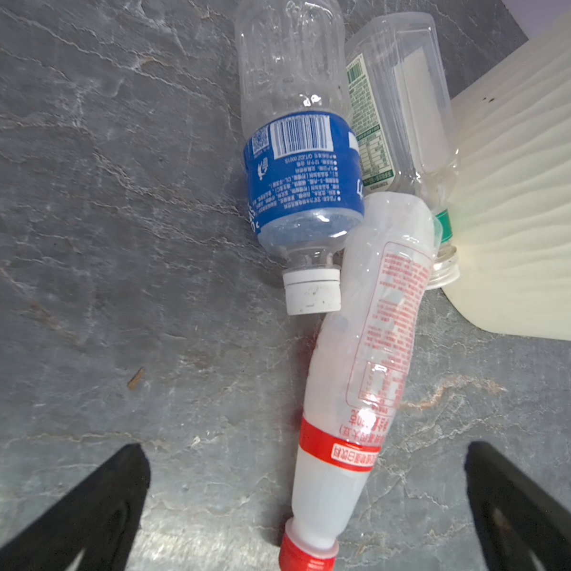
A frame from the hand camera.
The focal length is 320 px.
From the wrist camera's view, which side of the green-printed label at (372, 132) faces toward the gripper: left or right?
Left.
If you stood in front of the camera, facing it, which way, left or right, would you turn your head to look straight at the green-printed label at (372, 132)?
Left.
